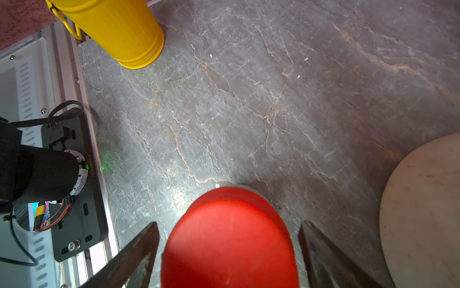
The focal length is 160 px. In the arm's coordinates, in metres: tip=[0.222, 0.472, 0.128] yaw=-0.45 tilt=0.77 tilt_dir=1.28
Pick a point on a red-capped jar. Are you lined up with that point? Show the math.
Red-capped jar: pixel (229, 239)
Spot straight below the gripper: (228, 233)
Offset right in the image ≈ 0.004 m
Offset up in the image ≈ 0.002 m
Image right, in the arm's axes = (cos(yaw), sin(yaw)) = (cos(-0.45), sin(-0.45)) = (0.900, -0.435)
Image up, in the arm's axes = (-sin(yaw), cos(yaw)) = (0.435, 0.900)
Move = offset right × image right + offset up × image up = 0.004 × (0.900, -0.435) + 0.002 × (0.435, 0.900) = (0.004, 0.000) m
Target = tip + move = (0.222, 0.472) + (0.004, 0.000) = (0.226, 0.472) m
Length of the move = √(0.004² + 0.000²) = 0.004 m
Lined up (within 0.02 m)? 0.004 < 0.02, so yes
